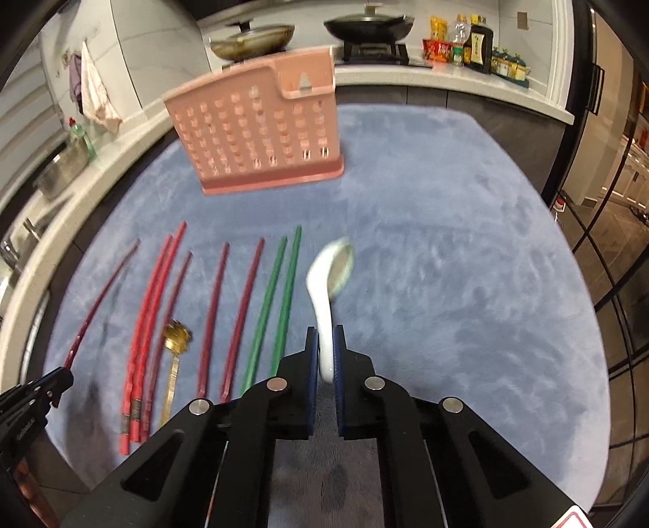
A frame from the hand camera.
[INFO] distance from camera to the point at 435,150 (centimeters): 29.6
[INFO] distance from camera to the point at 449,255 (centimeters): 19.5
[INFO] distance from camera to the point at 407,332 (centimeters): 16.4
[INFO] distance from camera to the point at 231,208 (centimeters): 26.8
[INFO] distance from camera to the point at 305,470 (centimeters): 11.9
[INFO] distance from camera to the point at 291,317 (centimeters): 18.3
